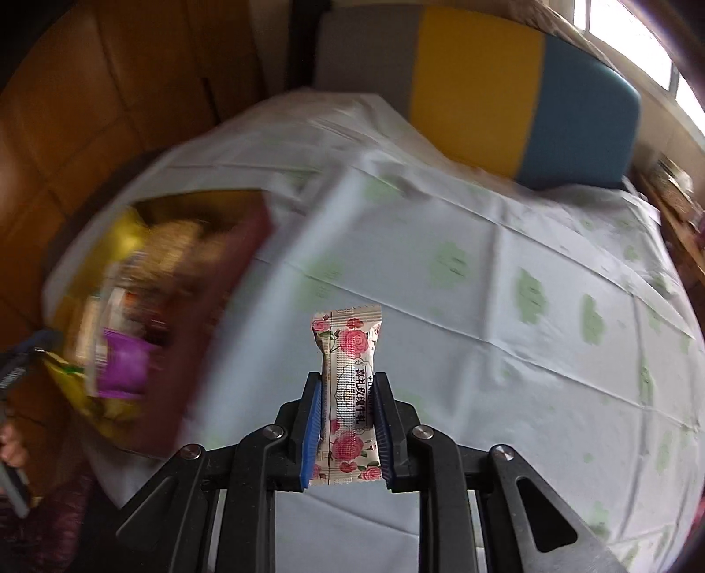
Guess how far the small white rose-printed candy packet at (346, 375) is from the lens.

11.3 cm

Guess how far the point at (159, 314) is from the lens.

23.2 cm

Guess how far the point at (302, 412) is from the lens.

8.9 cm

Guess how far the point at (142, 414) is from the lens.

13.6 cm

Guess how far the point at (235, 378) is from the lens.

20.0 cm

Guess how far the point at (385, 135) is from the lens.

57.1 cm

